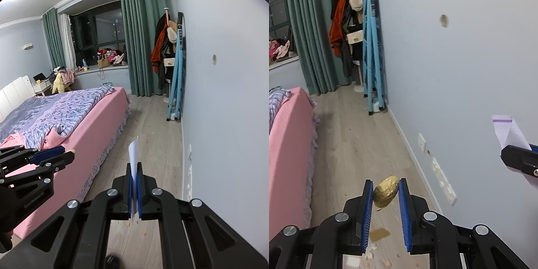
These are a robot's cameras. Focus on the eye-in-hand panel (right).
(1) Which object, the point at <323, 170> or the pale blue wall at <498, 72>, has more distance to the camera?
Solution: the point at <323, 170>
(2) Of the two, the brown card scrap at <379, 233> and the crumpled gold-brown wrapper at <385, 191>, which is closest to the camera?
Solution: the crumpled gold-brown wrapper
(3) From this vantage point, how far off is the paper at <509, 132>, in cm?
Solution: 10.4 centimetres
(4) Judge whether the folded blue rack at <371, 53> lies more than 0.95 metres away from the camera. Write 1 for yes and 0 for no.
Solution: 1
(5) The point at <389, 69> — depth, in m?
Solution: 1.331 metres
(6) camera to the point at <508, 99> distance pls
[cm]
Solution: 33.6 centimetres
